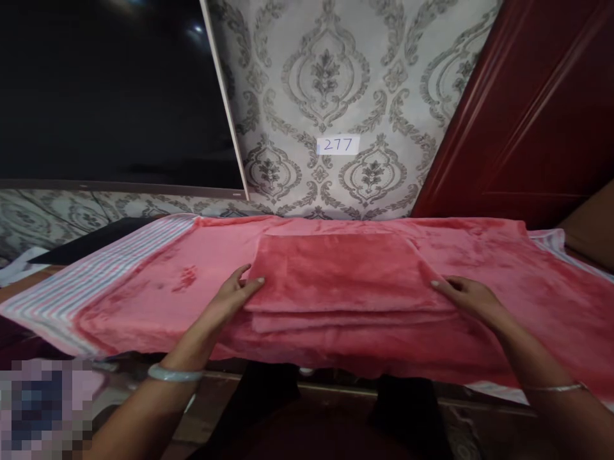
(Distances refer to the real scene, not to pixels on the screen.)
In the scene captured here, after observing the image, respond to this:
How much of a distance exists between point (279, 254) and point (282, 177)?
400mm

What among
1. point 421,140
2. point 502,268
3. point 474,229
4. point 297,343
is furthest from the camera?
point 474,229

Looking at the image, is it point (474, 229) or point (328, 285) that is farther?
point (474, 229)

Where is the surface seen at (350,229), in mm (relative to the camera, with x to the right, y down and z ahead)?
(153, -2, 716)

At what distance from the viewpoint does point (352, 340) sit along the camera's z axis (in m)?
0.362

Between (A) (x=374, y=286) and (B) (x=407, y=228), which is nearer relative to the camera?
(A) (x=374, y=286)

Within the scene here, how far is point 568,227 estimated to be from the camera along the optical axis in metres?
0.689

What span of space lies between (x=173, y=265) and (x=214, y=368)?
2.324 ft

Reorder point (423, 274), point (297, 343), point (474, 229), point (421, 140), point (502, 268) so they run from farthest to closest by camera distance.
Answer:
point (474, 229)
point (421, 140)
point (502, 268)
point (423, 274)
point (297, 343)

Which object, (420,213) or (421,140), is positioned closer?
(421,140)

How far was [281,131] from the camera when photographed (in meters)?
0.618

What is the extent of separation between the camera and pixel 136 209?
0.909 meters

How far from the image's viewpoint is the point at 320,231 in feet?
2.272

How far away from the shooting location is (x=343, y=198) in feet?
2.493

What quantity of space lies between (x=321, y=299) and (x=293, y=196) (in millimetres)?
532

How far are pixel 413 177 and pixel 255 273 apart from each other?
632 millimetres

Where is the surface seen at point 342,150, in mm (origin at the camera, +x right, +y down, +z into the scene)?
(112, -325, 637)

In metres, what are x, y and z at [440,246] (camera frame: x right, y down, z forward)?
(0.416, 0.067, 0.633)

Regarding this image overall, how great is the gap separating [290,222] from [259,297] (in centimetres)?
42.2

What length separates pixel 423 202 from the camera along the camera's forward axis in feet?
2.381

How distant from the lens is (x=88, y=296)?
486mm

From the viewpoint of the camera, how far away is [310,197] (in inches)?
30.33

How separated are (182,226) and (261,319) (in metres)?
0.576
